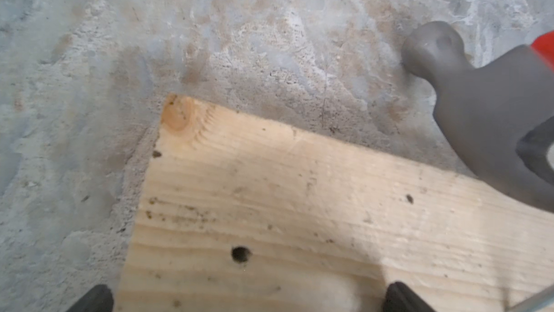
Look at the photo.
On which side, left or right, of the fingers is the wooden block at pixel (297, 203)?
Right.

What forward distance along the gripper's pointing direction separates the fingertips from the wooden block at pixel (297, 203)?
About 9 mm.

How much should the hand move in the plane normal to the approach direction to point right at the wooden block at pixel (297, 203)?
Right: 14 mm, up: 25 mm.

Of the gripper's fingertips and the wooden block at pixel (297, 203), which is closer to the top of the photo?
The wooden block at pixel (297, 203).

